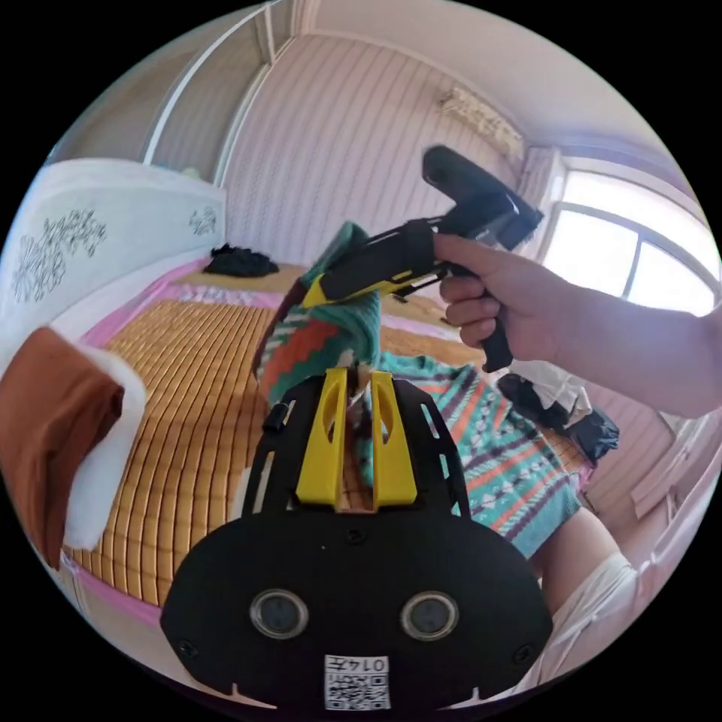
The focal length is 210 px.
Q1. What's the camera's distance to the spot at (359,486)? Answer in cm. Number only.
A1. 29

